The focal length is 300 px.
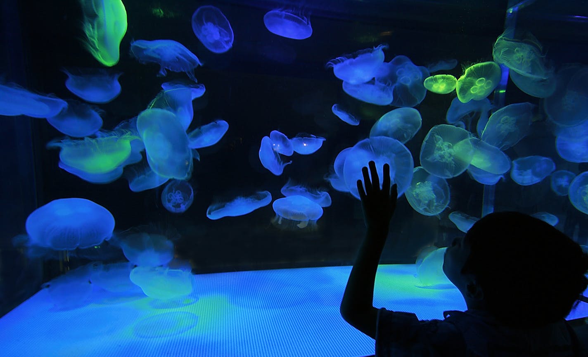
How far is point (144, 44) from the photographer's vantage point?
8.53 ft

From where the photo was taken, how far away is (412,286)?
2809mm

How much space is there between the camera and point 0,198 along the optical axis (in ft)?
7.28

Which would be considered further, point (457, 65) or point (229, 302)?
point (457, 65)

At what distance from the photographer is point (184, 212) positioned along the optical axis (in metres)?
2.87

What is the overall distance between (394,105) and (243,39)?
1.74 metres

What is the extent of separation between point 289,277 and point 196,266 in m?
0.94

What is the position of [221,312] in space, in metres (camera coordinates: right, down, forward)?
(-0.53, 0.99, 2.21)

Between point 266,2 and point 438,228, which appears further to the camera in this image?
point 438,228

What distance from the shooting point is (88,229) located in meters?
2.52

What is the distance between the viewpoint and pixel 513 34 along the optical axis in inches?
134

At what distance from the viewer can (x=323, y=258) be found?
3.28m

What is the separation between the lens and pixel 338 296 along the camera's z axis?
2.51 meters

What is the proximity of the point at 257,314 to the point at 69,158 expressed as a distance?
1.98 m

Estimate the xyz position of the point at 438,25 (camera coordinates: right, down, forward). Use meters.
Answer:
(1.61, -1.70, 3.33)

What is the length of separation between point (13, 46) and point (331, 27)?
2.73m

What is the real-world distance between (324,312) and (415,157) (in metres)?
2.04

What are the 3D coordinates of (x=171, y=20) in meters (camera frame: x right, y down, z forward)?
(-1.11, -1.43, 2.71)

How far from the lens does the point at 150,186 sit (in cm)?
274

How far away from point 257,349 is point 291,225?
151cm

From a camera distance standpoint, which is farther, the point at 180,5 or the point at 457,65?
the point at 457,65

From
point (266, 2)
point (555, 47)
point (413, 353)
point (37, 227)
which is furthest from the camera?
point (555, 47)

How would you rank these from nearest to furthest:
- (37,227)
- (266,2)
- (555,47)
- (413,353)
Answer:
(413,353) < (37,227) < (266,2) < (555,47)
